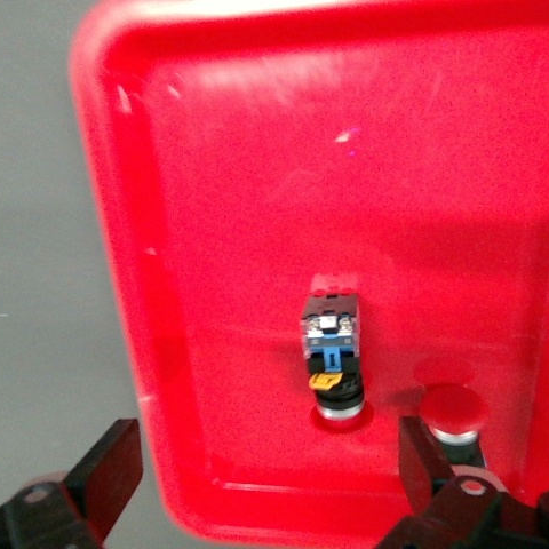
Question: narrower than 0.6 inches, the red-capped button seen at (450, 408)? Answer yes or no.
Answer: No

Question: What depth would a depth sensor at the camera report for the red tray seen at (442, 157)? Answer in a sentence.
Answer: From the lens, the red tray seen at (442, 157) is about 9.1 inches away.

